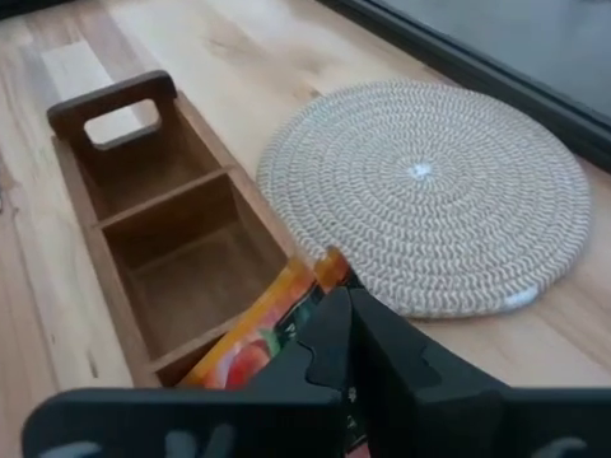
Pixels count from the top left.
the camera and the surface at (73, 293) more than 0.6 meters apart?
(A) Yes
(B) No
(B) No
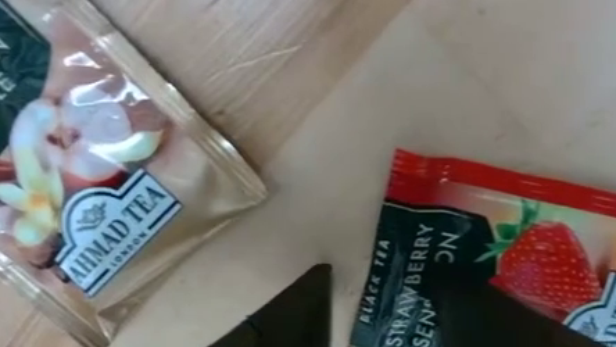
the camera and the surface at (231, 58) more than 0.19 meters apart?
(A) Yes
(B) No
(B) No
